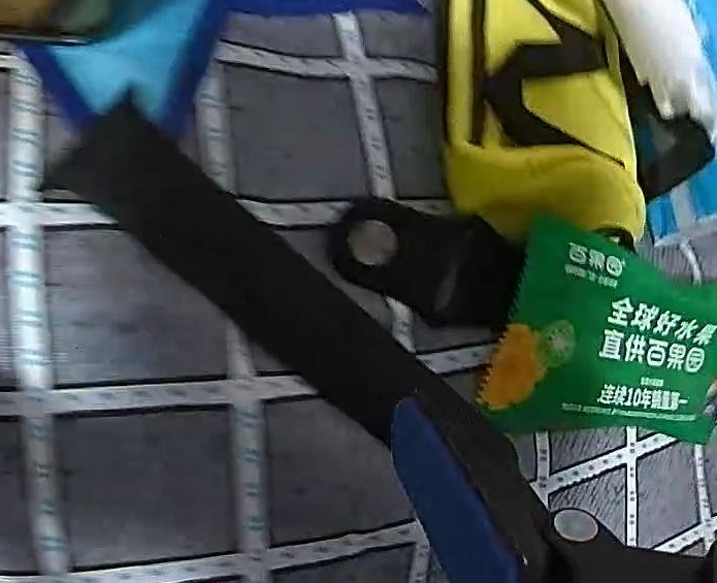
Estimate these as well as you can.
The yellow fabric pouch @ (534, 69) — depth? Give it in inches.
6.3 in
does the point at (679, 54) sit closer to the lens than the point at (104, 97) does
Nope
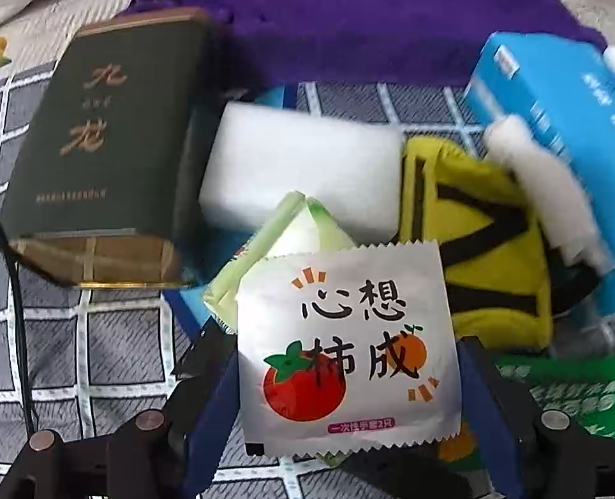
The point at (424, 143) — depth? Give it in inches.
6.9 in
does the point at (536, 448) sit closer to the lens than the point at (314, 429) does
Yep
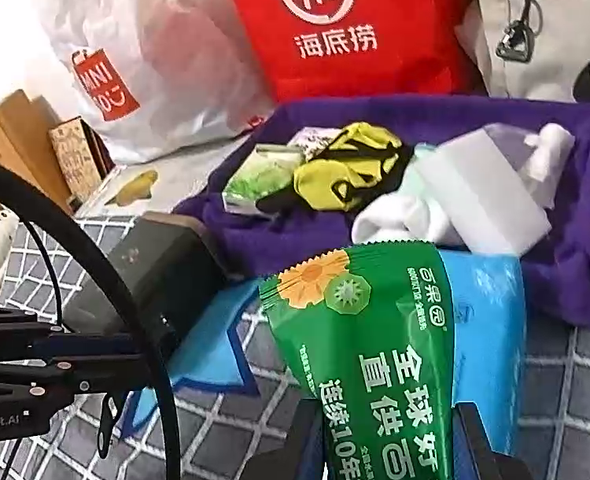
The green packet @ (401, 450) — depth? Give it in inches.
4.1 in
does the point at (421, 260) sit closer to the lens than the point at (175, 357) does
Yep
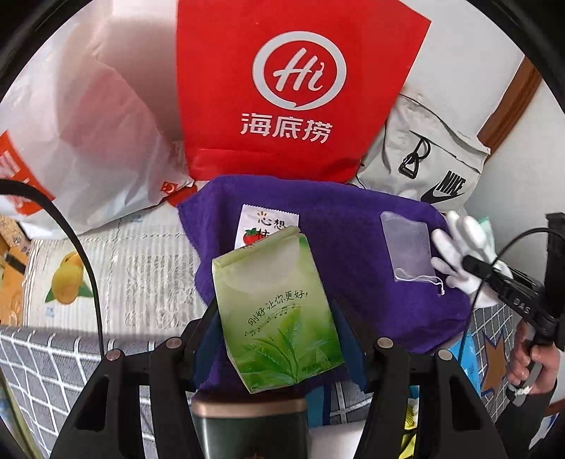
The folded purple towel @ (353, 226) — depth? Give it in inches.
10.5 in
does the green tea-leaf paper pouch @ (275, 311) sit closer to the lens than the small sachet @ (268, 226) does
Yep
